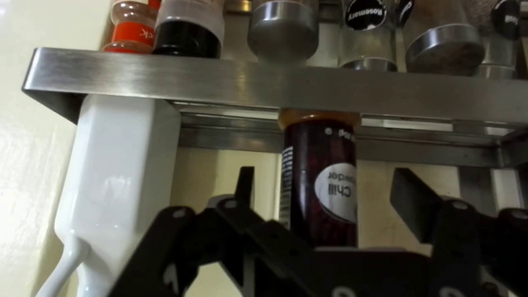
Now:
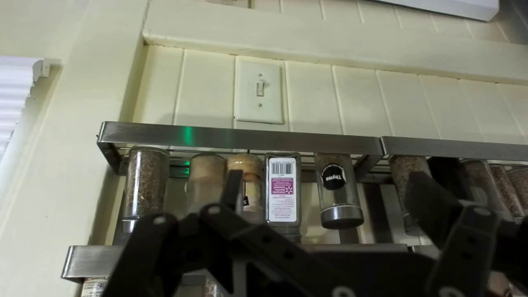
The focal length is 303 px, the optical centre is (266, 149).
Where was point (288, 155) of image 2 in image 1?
out of view
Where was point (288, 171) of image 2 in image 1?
out of view
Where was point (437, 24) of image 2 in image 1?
out of view
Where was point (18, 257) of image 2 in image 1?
out of view
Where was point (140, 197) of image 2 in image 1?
out of view
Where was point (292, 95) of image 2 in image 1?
out of view
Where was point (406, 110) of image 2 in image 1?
out of view
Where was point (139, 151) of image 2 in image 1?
out of view
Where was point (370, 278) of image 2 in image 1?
on the gripper
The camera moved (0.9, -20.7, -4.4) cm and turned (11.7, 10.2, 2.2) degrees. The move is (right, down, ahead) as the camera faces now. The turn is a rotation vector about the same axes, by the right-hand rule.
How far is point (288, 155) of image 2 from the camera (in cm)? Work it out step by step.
Match in image 1: out of view, so can't triangulate
Depth: about 34.6 cm
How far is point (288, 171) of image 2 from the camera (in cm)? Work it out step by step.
Match in image 1: out of view, so can't triangulate
Depth: about 34.1 cm
